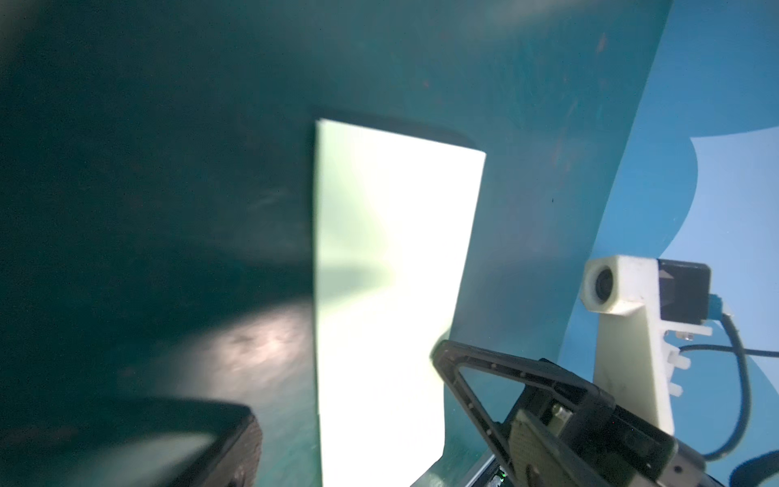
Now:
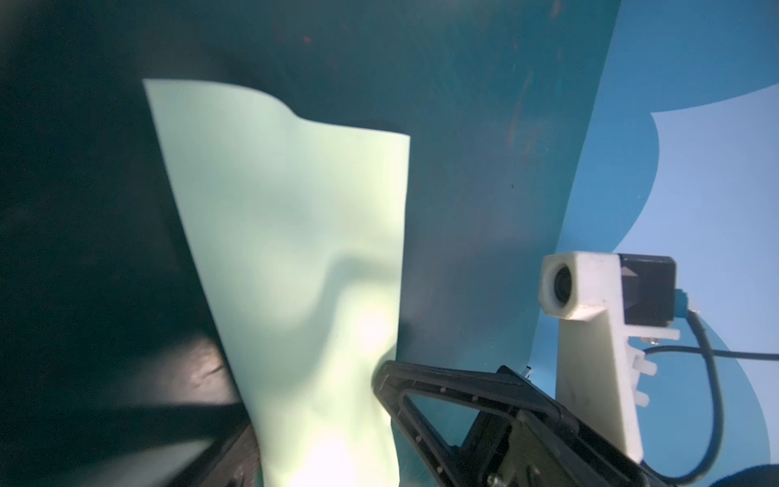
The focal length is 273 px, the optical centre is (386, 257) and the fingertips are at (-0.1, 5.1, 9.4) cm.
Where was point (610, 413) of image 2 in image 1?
[644, 397]
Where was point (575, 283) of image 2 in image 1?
[616, 282]
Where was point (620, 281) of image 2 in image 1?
[658, 282]
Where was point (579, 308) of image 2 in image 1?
[619, 303]
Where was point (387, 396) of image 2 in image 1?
[444, 367]
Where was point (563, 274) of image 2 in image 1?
[604, 275]
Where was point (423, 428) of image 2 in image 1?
[474, 398]
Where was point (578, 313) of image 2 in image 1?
[618, 308]
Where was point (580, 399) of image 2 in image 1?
[616, 386]
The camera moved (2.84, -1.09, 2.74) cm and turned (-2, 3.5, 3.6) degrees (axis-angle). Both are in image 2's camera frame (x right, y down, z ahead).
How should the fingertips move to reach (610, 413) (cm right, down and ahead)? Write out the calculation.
Same point in image 1: (644, 397)
Lens distortion: small
Corrected for the turn = (644, 397) rotated by (2, -3.5, -3.6) degrees = (618, 363)
Disparity in y = 363 − 413 = -50 px
Pixels from centre = 363 − 257 = 106 px
Depth = (focal length × move down − pixels from centre × move ahead) ÷ disparity = (273 × (-1.09) − 106 × 2.74) ÷ (-50) = (-297.57 − 290.44) ÷ (-50) = -588.01 ÷ (-50) = 11.8 cm
Right of the camera ≈ 9.7 cm
Down from the camera ≈ 6.3 cm
From the fingertips = (right, down, depth) − fingertips = (9.7, 6.3, 11.8) − (-0.1, 5.1, 9.4) = (9.8, 1.2, 2.4) cm
Would closing now pinch that exact spot? no
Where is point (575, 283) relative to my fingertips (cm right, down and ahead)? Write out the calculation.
Same point in image 1: (616, 282)
Lens distortion: small, but non-square pixels can throw off triangulation
Depth by eye ≈ 12.3 cm
Right of the camera = (x − centre x) × depth ÷ focal length = (575 − 386) × 12.3 ÷ 273 = 8.5 cm
Down from the camera = (y − centre y) × depth ÷ focal length = (283 − 257) × 12.3 ÷ 273 = 1.2 cm
From the fingertips = (right, down, depth) − fingertips = (8.5, 1.2, 12.3) − (-0.1, 5.1, 9.4) = (8.6, -3.9, 2.9) cm
Would closing now pinch that exact spot? no
